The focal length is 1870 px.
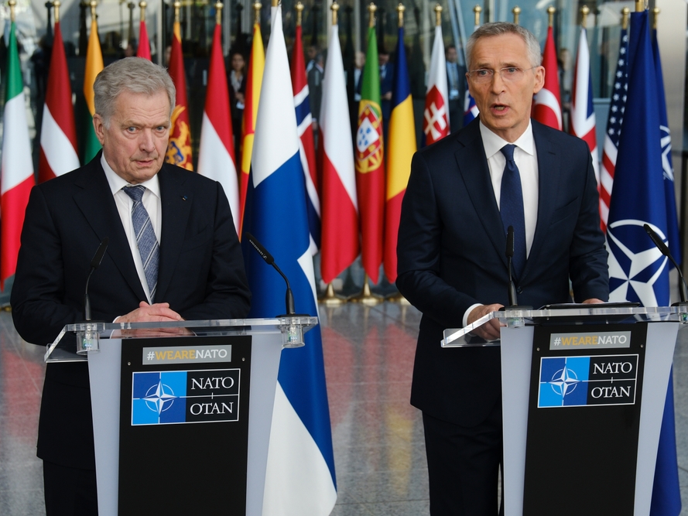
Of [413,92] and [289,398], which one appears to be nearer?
[289,398]

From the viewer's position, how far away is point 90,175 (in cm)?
422

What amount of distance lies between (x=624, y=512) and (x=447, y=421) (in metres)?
0.79

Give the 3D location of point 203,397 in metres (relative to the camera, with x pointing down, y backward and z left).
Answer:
(0.26, -3.45, 0.26)

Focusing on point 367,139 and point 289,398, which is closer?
point 289,398

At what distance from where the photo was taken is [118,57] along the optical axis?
15131 millimetres

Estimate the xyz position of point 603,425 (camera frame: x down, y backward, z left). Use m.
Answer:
(0.32, -3.64, -0.50)

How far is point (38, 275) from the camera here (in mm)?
4000

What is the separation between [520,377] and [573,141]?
122 cm

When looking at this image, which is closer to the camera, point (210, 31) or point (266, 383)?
point (266, 383)

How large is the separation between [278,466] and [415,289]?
1974mm

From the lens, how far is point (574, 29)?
17009 mm

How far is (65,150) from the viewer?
44.8 ft

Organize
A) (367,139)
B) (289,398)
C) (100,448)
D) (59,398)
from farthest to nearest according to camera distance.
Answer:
1. (367,139)
2. (289,398)
3. (59,398)
4. (100,448)

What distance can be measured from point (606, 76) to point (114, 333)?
1428 cm

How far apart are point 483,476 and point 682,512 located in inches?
107

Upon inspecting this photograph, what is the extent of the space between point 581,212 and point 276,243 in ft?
6.27

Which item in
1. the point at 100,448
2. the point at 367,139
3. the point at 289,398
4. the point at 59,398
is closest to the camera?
the point at 100,448

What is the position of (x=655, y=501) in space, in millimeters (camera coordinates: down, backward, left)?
(833, -6391, -1063)

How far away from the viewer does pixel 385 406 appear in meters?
9.66

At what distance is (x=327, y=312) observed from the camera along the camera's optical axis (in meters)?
15.0

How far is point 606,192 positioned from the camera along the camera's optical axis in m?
13.6

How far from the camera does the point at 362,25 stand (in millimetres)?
16453
